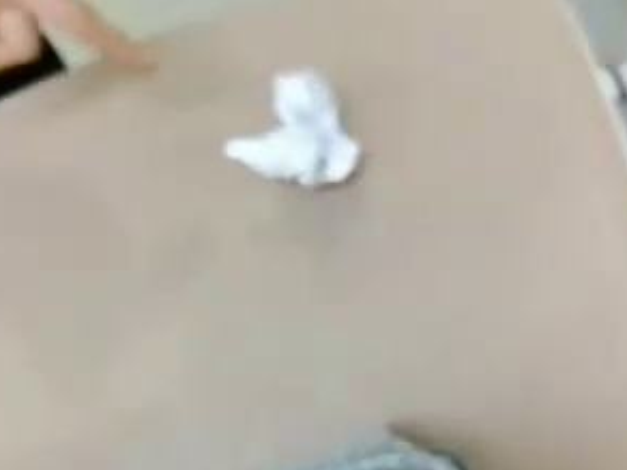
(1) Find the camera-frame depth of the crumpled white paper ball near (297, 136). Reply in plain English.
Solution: 388 mm or so.
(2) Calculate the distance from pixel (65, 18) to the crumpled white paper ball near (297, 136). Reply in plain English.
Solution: Estimated: 125 mm.
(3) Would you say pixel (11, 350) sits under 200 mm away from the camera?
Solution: No.
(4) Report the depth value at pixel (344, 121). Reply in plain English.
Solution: 420 mm, roughly.
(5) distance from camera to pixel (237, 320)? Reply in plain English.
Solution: About 405 mm.
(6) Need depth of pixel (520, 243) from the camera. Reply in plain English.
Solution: Around 389 mm.
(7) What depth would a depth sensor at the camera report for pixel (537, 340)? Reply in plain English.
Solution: 377 mm.
